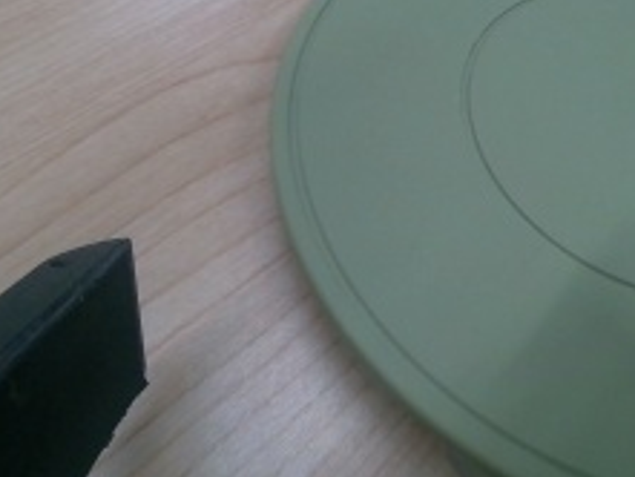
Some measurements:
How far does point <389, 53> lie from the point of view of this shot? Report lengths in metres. About 0.137 m
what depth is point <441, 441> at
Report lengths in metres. About 0.108 m
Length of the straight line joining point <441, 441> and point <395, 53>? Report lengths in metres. About 0.082 m
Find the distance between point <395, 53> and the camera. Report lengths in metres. About 0.137 m
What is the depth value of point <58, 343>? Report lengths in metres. About 0.070 m
